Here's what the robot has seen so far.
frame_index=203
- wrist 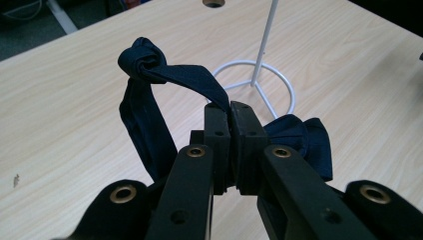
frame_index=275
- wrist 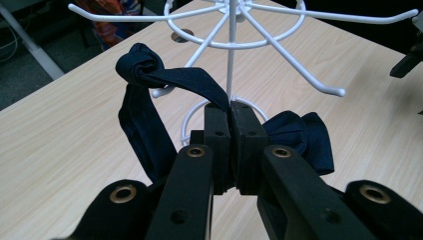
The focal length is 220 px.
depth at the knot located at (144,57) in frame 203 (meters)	0.101
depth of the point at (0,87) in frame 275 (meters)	1.280
